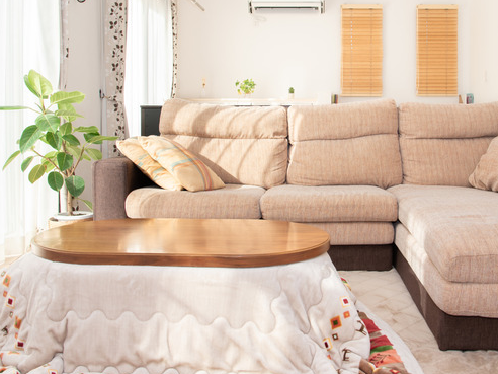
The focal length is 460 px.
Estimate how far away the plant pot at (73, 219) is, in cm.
299.4
